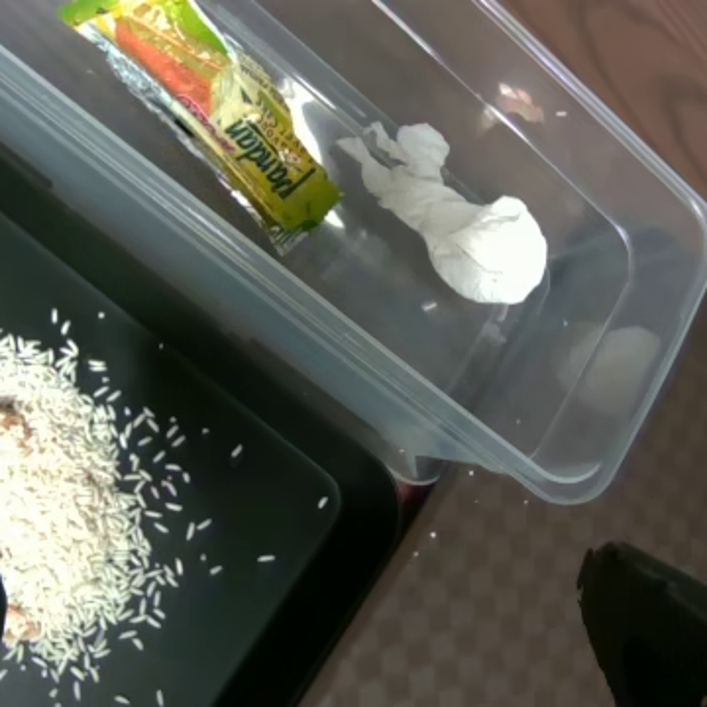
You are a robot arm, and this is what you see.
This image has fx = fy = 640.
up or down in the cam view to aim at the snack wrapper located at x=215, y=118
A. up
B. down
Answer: A
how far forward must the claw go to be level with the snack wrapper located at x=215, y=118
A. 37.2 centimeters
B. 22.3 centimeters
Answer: B
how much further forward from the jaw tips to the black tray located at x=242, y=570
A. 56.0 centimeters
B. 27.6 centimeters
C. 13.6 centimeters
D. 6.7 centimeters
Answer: C
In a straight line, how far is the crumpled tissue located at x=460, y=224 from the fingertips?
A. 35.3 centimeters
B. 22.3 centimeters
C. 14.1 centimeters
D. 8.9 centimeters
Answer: B
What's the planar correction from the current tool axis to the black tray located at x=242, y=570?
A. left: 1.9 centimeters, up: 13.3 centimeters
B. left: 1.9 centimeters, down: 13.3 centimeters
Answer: B
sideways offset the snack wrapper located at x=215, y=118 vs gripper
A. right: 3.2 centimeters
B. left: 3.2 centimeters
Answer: B
